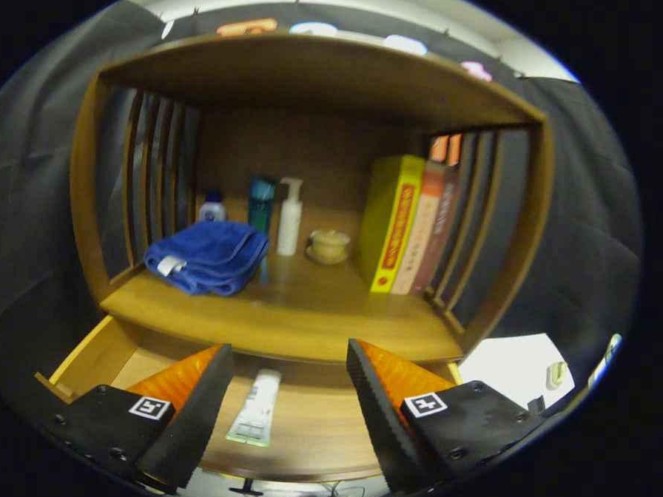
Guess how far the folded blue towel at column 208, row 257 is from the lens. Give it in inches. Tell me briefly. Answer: I'd say 13.7 inches.
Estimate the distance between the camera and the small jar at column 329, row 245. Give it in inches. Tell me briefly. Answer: Its depth is about 21.1 inches.
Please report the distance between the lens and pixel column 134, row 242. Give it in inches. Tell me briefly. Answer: 12.6 inches.
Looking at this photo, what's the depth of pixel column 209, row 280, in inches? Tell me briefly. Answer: Roughly 13.0 inches.
